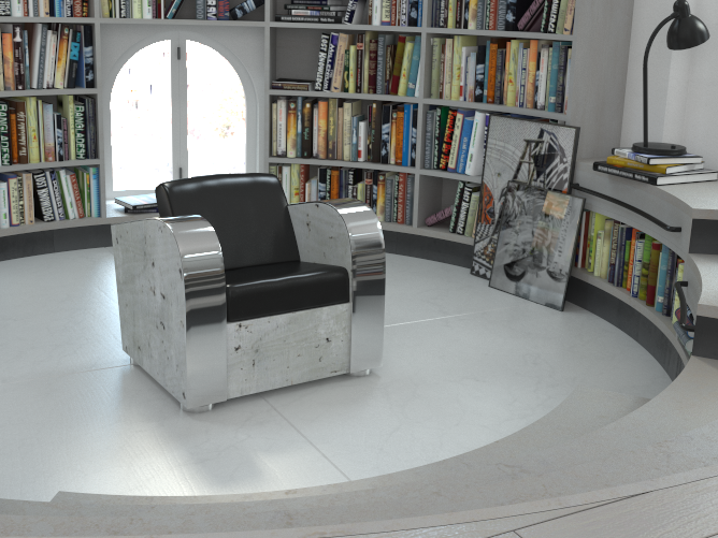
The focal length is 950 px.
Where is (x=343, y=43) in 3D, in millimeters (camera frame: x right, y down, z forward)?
(-88, -1268, 5311)

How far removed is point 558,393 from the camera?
360 cm

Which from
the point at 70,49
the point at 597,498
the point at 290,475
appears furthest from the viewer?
the point at 70,49

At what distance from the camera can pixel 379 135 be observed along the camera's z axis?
5.39 metres

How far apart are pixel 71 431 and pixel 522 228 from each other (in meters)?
2.48

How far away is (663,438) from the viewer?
2.46m

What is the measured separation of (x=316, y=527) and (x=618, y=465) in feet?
2.71

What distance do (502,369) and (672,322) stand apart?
2.40ft

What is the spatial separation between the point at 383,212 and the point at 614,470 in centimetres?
369

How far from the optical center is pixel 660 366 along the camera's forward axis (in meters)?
3.91

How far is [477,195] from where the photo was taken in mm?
5129

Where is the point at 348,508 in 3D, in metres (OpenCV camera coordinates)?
(-0.02, 0.43, 1.74)

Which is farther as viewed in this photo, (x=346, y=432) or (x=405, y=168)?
(x=405, y=168)

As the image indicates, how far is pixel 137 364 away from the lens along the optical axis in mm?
3730

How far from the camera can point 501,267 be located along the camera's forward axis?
15.9 ft

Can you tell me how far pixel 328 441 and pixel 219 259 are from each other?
711 millimetres

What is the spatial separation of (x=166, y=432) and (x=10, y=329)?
128 cm

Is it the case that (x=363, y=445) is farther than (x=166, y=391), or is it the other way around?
(x=166, y=391)

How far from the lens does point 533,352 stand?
401cm

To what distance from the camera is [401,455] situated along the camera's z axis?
3.07 meters

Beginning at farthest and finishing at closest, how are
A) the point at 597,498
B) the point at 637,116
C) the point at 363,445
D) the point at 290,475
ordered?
the point at 637,116, the point at 363,445, the point at 290,475, the point at 597,498

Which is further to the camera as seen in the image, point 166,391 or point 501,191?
point 501,191

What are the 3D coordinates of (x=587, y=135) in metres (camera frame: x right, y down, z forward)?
(1.11, -0.65, 4.64)
